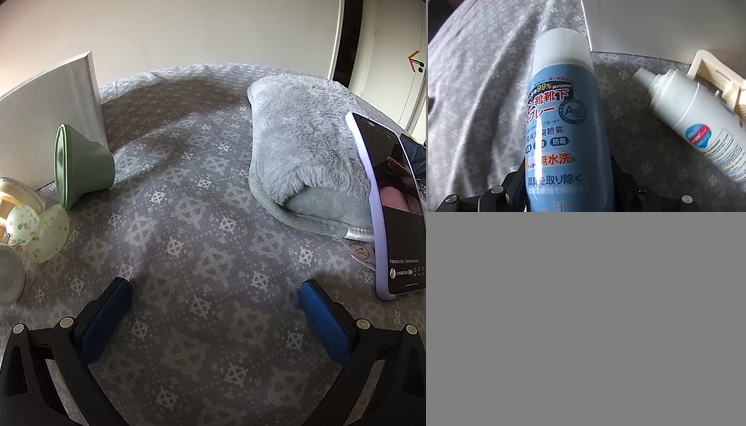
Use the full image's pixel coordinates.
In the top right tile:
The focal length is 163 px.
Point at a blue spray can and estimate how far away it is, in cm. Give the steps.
Location: (566, 126)
Endpoints: (525, 156), (609, 150)
Span in the image = √((609 - 525)² + (156 - 150)²) = 84 px
True span ≈ 4.9 cm
Distance from the camera = focal length · true span / span in the image = 163 · 4.9 / 84 = 9.5 cm
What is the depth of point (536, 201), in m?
0.075
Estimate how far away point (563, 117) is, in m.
0.091
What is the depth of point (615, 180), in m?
0.088
